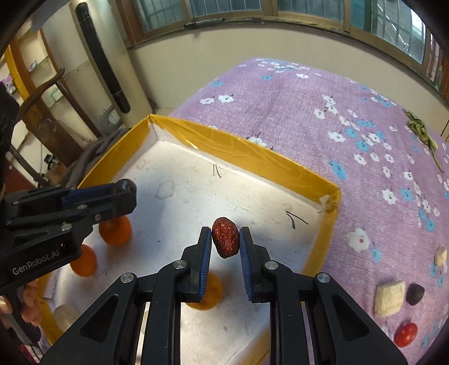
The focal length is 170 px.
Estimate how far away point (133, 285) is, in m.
0.059
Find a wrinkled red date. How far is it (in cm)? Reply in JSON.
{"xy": [225, 237], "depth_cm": 11.3}
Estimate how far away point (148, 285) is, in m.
0.067
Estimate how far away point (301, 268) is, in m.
0.122
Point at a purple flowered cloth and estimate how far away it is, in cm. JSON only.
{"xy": [322, 112], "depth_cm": 22.2}
